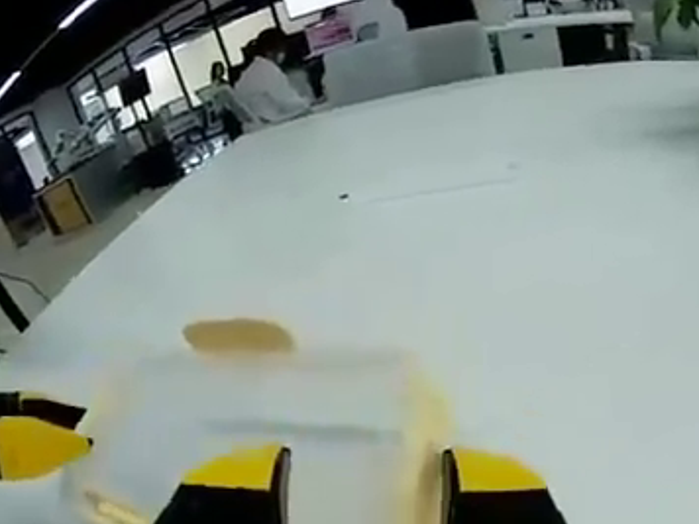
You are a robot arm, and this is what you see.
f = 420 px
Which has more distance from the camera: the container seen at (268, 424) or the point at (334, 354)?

The point at (334, 354).

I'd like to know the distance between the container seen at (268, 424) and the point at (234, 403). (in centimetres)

Around 3.9 cm.

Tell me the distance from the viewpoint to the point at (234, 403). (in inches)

Around 10.4 in.

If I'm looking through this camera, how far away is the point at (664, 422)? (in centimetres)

Around 15.0 cm.

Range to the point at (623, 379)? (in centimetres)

Around 18.2 cm.

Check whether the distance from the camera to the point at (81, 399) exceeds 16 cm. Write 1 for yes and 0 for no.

1

